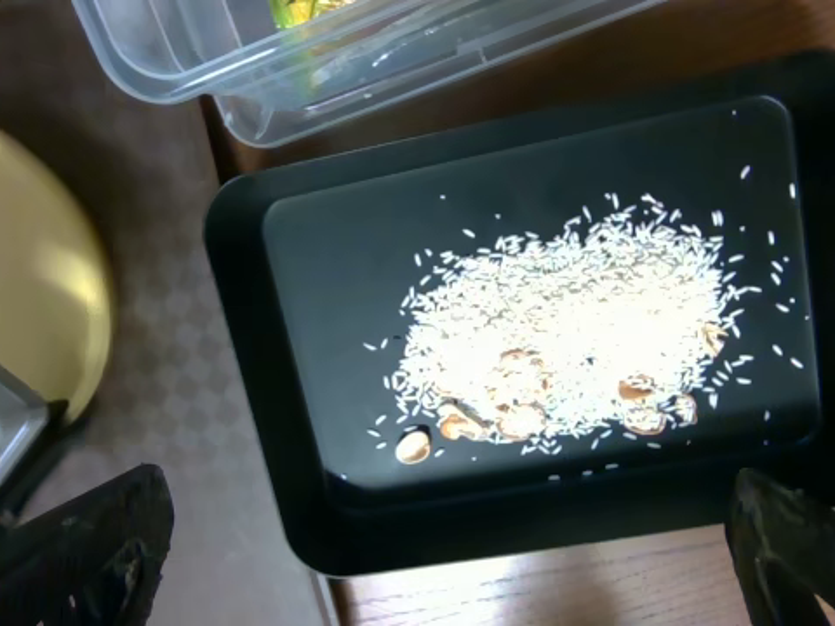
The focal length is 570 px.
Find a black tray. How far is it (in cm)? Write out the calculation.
Location: (320, 225)
Endpoints: (529, 115), (622, 536)
Apparent size = √((622 − 529)² + (536 − 115)²) = 431 px
Actual size ≈ 19.5 cm
Depth = focal length × actual size ÷ apparent size = 570 × 19.5 ÷ 431 = 25.8 cm
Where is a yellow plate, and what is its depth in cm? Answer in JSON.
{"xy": [0, 279], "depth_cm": 28.4}
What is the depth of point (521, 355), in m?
0.272
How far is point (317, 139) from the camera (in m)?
0.263
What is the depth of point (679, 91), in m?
0.235
